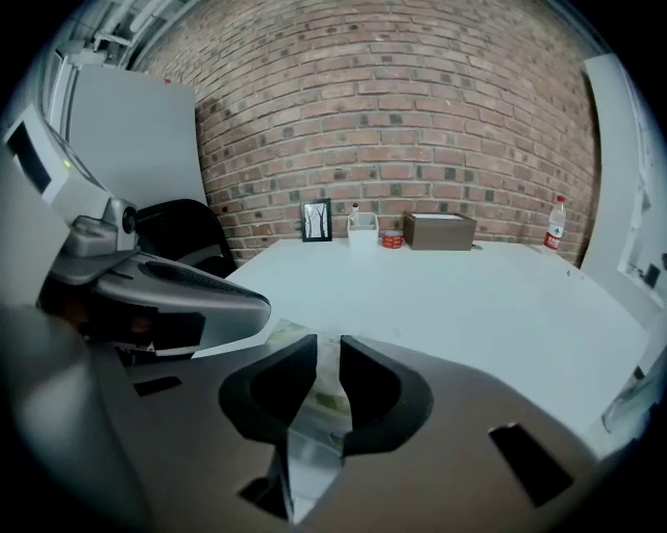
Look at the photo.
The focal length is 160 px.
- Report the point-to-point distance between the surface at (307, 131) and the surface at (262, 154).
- 0.190 m
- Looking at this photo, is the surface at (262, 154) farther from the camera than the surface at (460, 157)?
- Yes
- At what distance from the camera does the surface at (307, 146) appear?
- 0.457 m
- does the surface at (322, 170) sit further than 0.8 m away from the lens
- No
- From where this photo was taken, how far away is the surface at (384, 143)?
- 0.413 m
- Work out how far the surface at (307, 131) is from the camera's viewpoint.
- 0.433 m
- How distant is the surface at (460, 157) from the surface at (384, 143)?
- 0.261 m
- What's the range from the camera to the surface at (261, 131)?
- 0.447 m
